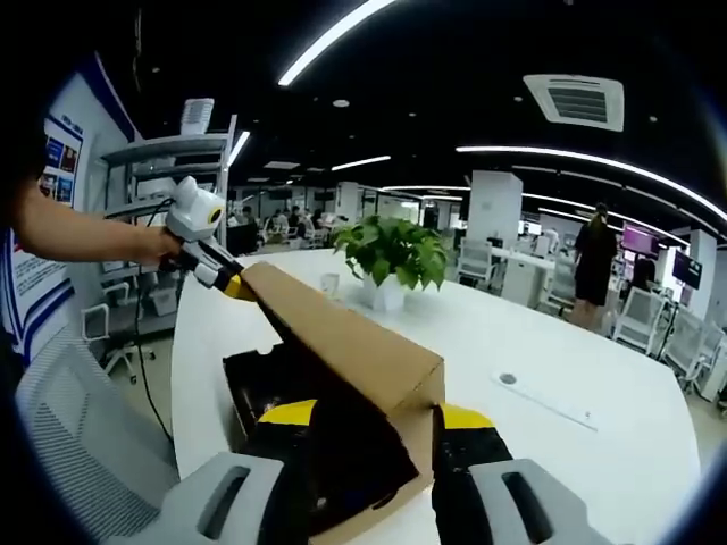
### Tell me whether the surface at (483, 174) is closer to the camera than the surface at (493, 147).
no

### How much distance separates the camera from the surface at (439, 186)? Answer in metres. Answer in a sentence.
It's about 5.27 m away.

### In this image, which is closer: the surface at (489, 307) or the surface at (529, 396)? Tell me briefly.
Looks like the surface at (529, 396).

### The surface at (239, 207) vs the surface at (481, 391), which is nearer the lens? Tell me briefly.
Going with the surface at (481, 391).

